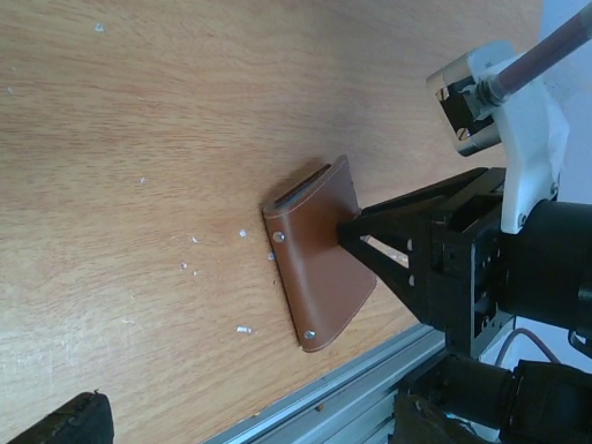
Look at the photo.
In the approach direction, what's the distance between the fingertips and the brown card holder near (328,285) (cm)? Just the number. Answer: 18.2
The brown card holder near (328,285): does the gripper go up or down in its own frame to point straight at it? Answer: down
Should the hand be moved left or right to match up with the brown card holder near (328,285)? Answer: right
